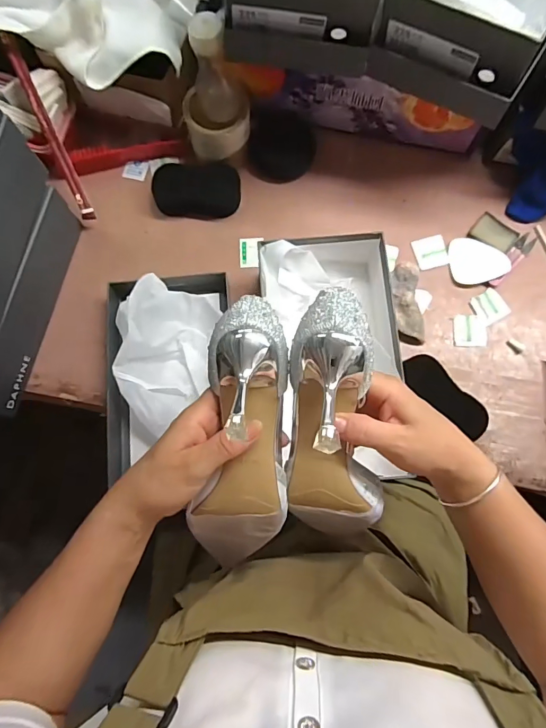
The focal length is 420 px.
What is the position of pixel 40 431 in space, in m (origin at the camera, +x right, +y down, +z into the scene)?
(-0.687, 0.199, 1.234)

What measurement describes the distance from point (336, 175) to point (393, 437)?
0.48m

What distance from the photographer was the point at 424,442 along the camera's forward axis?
0.32 m

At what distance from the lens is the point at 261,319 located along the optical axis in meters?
0.30

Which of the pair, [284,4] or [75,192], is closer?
[284,4]

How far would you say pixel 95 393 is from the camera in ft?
1.90

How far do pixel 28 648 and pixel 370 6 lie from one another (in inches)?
25.43

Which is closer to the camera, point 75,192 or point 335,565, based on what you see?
point 335,565

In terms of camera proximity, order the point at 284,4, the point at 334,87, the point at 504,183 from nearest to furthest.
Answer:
the point at 284,4, the point at 334,87, the point at 504,183

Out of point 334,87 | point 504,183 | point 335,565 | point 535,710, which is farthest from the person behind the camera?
point 504,183

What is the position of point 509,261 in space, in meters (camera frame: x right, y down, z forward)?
(0.329, -0.143, 0.601)

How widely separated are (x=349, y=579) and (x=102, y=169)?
0.63 meters

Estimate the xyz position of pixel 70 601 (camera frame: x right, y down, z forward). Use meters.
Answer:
(-0.152, 0.179, 0.312)

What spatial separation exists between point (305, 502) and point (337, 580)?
83 millimetres

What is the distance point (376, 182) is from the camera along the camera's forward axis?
0.65m

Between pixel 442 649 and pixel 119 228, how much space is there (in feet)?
2.06

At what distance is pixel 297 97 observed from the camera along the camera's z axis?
610 mm

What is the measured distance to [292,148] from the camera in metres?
0.64

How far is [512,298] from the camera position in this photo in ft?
1.97

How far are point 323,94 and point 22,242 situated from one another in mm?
439

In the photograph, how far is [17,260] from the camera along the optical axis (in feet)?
1.69

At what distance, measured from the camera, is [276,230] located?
0.64 m

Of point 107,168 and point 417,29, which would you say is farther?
point 107,168
